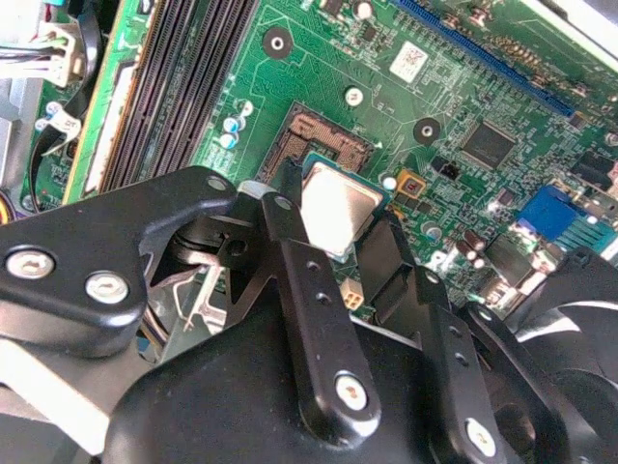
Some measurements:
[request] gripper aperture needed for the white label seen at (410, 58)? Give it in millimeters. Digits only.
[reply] 12
